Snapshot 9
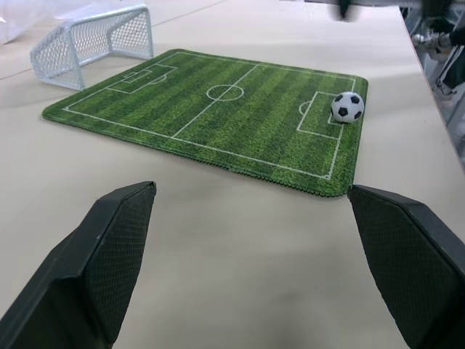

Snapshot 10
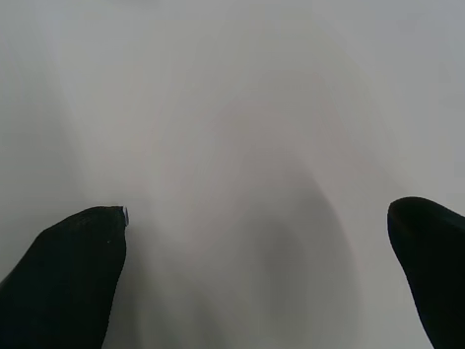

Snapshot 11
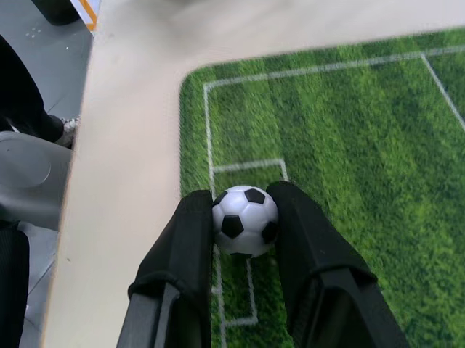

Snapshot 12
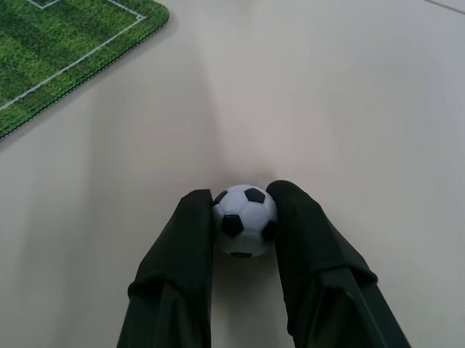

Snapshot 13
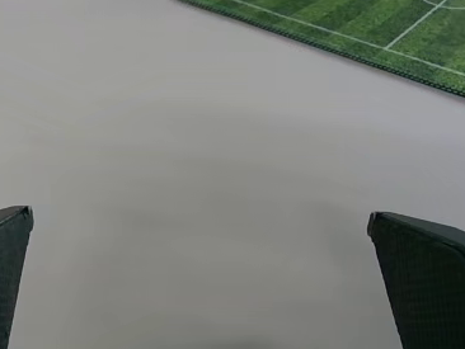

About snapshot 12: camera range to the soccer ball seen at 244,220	3.2 inches
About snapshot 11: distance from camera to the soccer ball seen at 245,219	3.2 inches
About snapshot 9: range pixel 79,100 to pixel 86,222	8.0 inches
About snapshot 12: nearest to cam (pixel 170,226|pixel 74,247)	pixel 170,226
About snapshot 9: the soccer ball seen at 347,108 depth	7.9 inches
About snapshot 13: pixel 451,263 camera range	3.1 inches
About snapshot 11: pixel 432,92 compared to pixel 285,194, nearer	pixel 285,194
